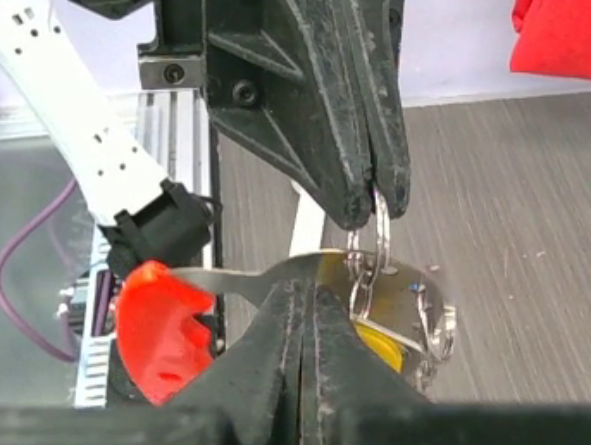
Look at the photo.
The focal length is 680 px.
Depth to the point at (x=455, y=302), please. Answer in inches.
26.4in

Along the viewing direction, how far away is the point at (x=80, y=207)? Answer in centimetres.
76.6cm

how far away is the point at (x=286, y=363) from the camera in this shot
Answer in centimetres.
10.1cm

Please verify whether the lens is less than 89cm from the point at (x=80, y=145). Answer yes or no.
Yes

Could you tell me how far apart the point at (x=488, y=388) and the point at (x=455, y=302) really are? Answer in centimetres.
9.4cm

